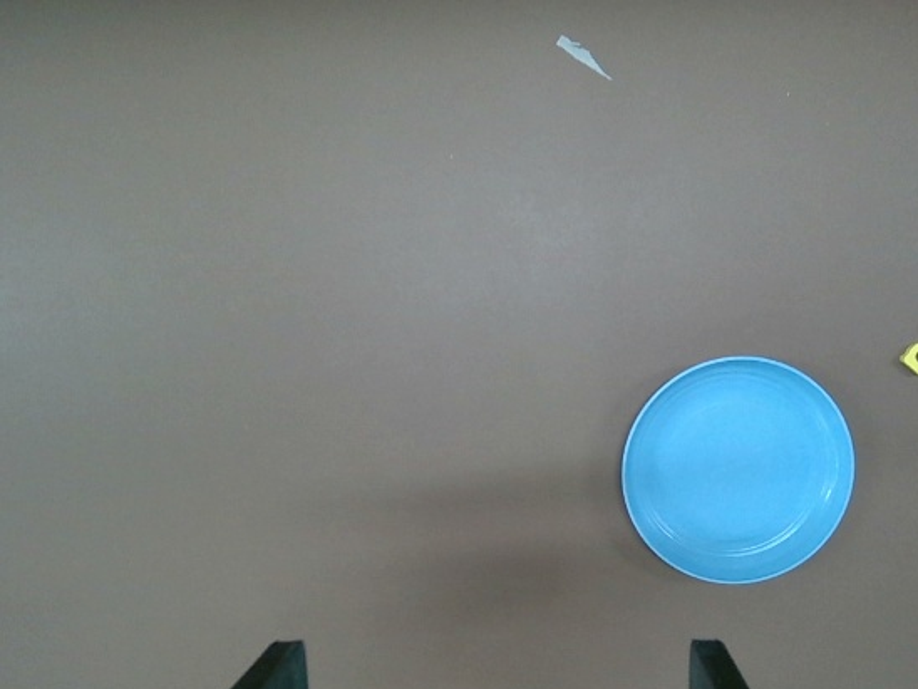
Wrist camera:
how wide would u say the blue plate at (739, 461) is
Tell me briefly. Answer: About 197 mm.
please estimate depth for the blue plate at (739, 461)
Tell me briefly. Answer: 568 mm or so.
